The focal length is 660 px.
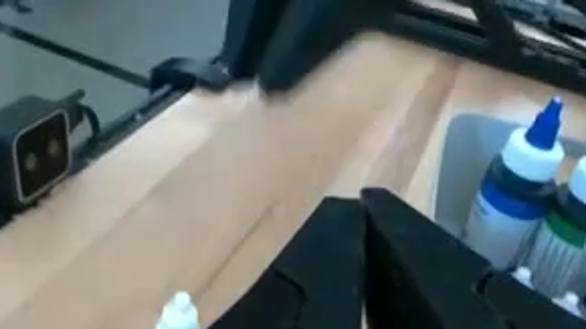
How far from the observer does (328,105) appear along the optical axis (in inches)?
20.87

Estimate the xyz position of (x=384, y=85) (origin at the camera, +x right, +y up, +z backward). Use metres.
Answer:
(0.082, 0.071, -0.582)

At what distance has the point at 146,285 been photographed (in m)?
0.337

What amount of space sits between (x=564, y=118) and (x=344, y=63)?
20.6 cm

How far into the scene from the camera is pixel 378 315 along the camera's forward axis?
0.091 meters

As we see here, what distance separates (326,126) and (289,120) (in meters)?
0.029

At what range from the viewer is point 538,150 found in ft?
1.083

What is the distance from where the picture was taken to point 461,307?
6.7 centimetres

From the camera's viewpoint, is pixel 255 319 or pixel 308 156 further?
pixel 308 156

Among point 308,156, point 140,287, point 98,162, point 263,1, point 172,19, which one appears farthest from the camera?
point 172,19

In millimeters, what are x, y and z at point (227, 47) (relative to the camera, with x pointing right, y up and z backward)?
(-21, 38, -207)

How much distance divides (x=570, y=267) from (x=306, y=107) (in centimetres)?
24.6

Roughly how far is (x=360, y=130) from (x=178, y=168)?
0.155 metres

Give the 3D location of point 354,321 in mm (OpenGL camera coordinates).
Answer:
(6, -15, -65)

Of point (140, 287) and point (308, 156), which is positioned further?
point (308, 156)

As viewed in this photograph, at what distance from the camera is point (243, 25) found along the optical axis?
0.662 ft

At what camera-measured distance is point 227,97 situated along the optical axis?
1.684 feet

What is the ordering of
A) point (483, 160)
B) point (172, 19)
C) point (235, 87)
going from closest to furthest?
1. point (483, 160)
2. point (235, 87)
3. point (172, 19)

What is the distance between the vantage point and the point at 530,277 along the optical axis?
0.351m

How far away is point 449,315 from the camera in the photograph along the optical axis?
0.218 ft

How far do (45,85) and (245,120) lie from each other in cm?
169.3

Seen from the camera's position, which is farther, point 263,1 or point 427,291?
point 263,1

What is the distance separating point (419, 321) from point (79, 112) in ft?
1.189
